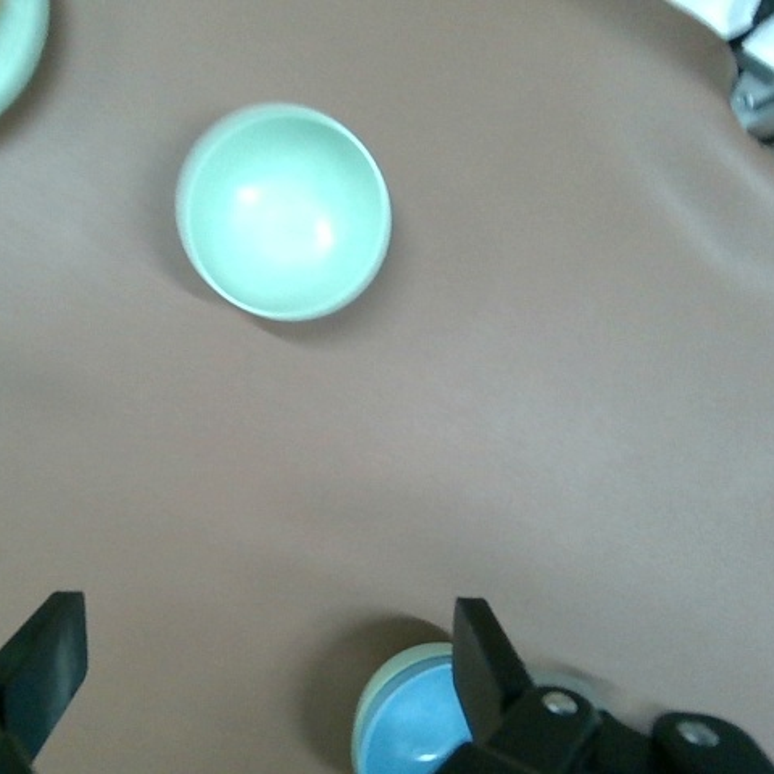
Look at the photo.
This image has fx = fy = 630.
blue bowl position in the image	[426, 729]
